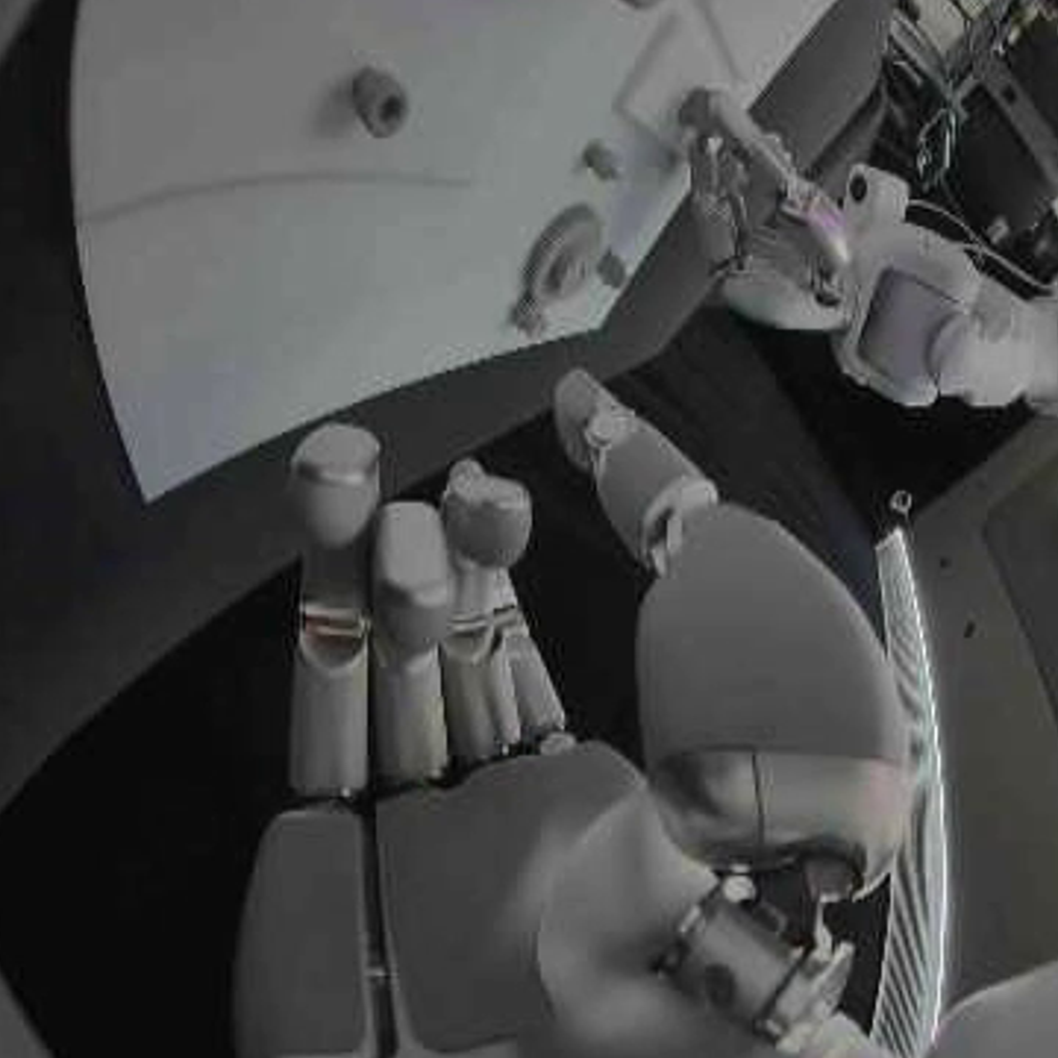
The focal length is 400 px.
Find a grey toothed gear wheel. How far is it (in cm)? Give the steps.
Pixel: (571, 248)
Endpoints: (513, 312), (601, 217)
Size in the image = √((601 − 513)² + (312 − 217)²) = 129 px
Physical size ≈ 7.2 cm
Distance = focal length × physical size ÷ size in the image = 400 × 7.2 ÷ 129 = 22.3 cm
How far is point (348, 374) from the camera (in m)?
0.168
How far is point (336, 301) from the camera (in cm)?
13.0
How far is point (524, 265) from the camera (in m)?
0.210
